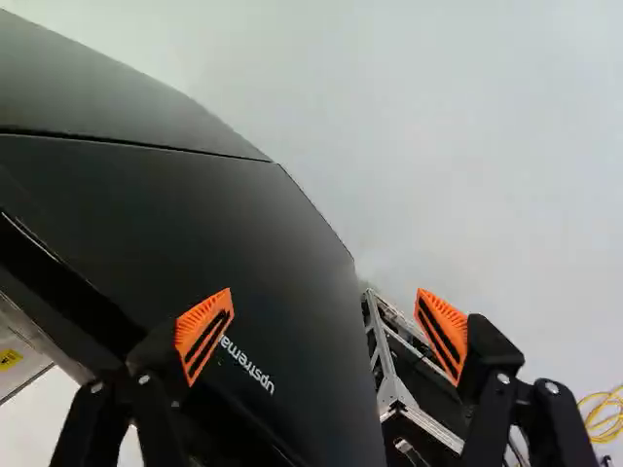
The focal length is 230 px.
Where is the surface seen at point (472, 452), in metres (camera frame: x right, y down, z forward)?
(0.052, 0.072, 0.077)

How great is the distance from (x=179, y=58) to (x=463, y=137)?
1.012 metres

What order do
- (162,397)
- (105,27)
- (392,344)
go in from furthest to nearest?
(105,27), (392,344), (162,397)

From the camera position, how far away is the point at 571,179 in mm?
796

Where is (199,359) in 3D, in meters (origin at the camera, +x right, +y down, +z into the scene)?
(-0.071, 0.068, 0.136)

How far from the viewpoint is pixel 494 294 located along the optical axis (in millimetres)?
931

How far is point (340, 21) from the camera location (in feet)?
2.364

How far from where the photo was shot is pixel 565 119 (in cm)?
74.8

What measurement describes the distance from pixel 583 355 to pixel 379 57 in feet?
4.790

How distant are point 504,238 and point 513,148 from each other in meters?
0.321

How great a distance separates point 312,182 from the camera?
0.867 metres

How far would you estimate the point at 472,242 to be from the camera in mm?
884

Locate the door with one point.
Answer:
[223, 223]

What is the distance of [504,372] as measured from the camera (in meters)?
0.112

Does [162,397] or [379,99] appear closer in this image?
[162,397]

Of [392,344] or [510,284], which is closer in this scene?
[392,344]

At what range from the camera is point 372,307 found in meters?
0.755

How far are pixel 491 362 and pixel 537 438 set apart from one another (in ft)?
0.108
